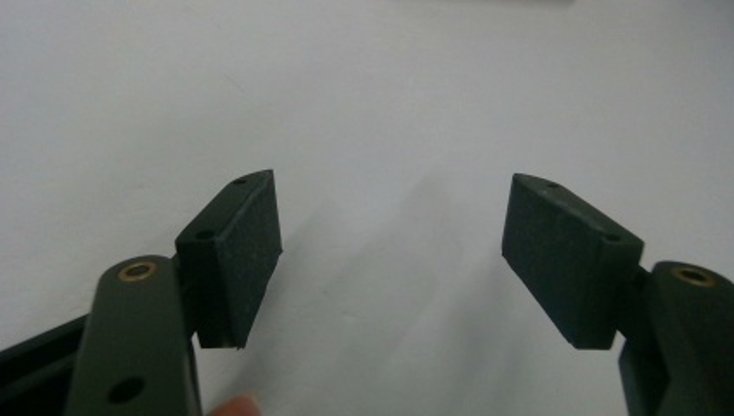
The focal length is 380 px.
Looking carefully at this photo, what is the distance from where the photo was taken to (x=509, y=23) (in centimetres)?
18.2

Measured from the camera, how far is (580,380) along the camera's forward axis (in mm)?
112

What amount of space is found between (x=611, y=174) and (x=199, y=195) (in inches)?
6.16

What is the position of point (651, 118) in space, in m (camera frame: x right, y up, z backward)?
(0.127, 0.039, -0.164)

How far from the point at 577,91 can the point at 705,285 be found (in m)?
0.13

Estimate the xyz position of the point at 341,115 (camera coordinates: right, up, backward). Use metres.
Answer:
(-0.009, 0.036, -0.147)

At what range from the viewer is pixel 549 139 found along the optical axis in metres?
0.15

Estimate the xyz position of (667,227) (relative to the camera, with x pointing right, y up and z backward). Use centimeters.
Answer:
(11.4, -0.8, -14.1)

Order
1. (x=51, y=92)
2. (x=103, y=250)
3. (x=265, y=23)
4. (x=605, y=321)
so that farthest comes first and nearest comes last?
(x=265, y=23), (x=51, y=92), (x=103, y=250), (x=605, y=321)

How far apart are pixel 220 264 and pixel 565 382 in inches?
4.13

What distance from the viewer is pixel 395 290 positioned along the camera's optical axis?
0.387 feet

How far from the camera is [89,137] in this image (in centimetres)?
12.8

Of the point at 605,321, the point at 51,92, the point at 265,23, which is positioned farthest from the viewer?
the point at 265,23

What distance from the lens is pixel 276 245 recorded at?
10.9 centimetres

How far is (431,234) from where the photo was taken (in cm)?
12.8

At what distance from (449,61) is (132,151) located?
133mm

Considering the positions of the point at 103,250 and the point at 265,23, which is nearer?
the point at 103,250

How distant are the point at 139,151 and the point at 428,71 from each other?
11.9 cm

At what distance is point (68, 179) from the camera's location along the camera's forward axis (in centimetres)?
12.0

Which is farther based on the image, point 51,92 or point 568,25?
point 568,25

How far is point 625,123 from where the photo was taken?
162 millimetres

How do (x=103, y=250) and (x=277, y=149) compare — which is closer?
(x=103, y=250)

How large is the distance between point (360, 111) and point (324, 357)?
0.302ft
